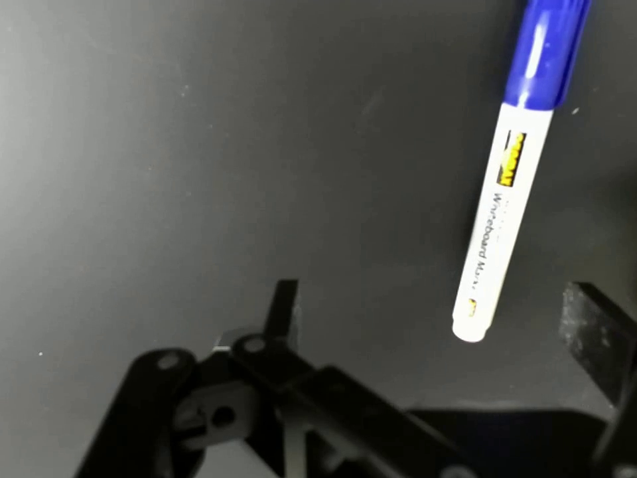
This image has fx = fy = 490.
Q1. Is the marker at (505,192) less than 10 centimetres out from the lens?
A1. no

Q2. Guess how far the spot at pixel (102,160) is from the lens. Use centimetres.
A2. I'd estimate 17.7 centimetres.

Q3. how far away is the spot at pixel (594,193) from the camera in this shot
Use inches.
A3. Estimated at 7.0 inches.

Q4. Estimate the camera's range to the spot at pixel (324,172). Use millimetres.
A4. It's about 177 millimetres away.

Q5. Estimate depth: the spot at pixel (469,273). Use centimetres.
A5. About 18.4 centimetres from the camera.

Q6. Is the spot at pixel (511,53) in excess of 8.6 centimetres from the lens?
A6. yes

